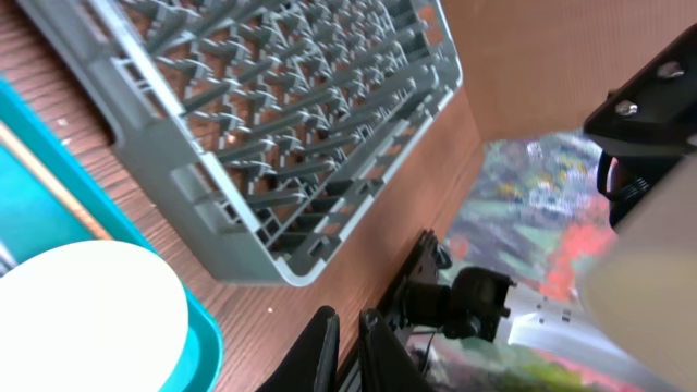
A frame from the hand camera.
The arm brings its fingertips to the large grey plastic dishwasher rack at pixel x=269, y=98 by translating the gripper 0.082 metres to the left, 0.003 metres up and 0.299 metres forward.
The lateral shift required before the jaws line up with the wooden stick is 0.218 metres to the left.
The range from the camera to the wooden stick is 0.238 metres.
